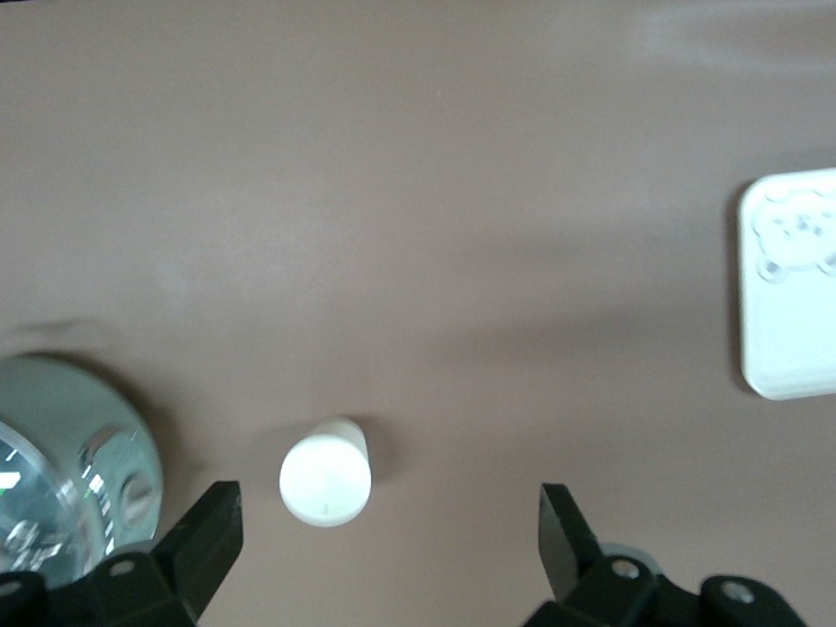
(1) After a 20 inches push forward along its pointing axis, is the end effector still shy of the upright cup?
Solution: no
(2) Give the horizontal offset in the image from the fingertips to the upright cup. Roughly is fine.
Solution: left by 3 inches
